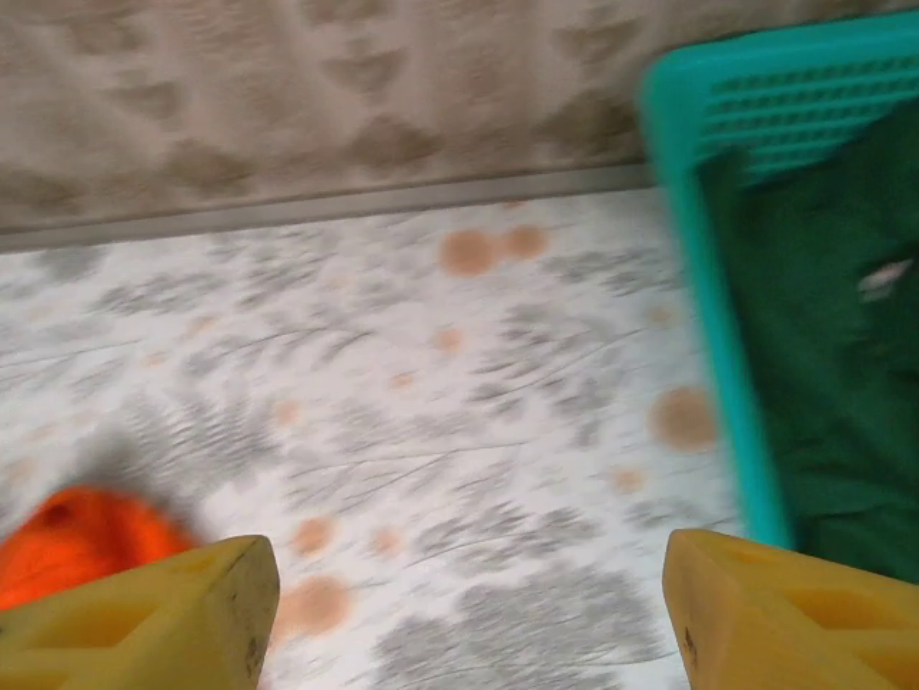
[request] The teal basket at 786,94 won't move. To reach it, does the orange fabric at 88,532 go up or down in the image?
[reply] up
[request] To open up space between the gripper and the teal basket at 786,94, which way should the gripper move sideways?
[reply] left
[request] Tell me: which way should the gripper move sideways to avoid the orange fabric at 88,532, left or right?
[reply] right
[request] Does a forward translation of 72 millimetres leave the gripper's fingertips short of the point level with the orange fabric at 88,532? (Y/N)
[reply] Y
